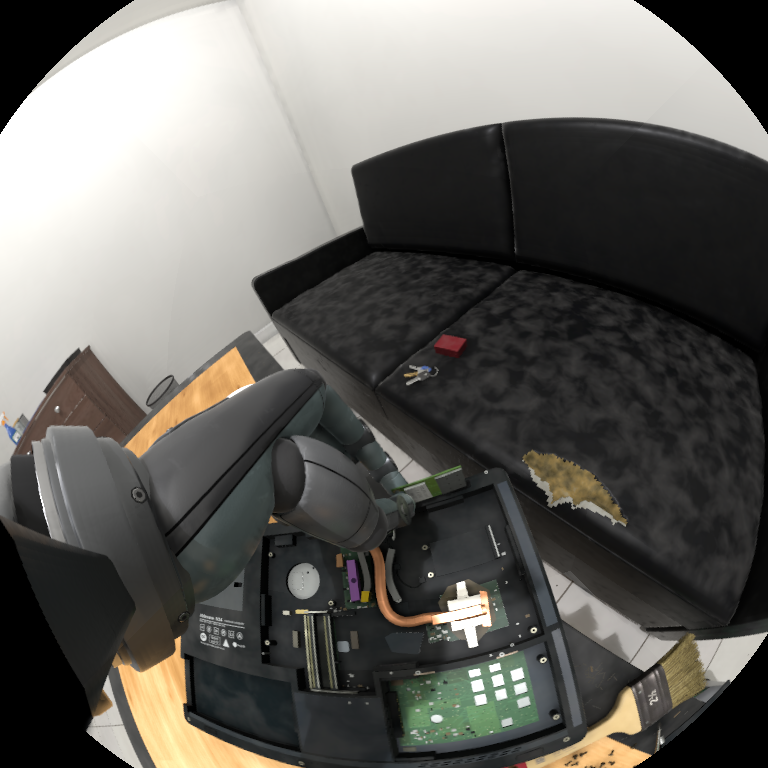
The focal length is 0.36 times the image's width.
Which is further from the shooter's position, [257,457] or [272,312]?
[272,312]

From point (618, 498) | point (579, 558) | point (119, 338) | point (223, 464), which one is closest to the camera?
point (223, 464)

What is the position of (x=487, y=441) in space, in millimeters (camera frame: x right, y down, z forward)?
(159, 88, 398)

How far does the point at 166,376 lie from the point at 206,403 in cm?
148.8

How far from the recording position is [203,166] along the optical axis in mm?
1065

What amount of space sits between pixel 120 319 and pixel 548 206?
216.8 centimetres

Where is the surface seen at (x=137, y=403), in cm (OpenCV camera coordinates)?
(-171.2, 13.5, 137.7)

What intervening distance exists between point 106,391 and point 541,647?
2014 mm

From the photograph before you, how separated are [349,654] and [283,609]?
7.1 cm

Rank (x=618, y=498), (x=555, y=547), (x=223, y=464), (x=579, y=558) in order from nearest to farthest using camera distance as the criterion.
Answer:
(x=223, y=464), (x=618, y=498), (x=579, y=558), (x=555, y=547)

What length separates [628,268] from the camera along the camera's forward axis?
17.64 inches

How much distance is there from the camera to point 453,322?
27.00 inches

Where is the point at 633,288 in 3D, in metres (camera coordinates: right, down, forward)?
(0.630, -0.241, 0.465)

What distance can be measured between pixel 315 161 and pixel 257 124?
0.522m

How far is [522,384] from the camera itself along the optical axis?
1.470ft

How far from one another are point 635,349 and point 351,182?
1.617 m

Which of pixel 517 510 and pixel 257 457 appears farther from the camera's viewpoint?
pixel 517 510

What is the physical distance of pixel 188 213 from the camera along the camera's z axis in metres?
1.163

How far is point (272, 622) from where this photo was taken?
0.161 metres

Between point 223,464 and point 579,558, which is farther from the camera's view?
point 579,558

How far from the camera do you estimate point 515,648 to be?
0.334ft

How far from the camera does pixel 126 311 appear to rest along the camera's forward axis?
1.144 m

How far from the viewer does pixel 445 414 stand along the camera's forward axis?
462mm
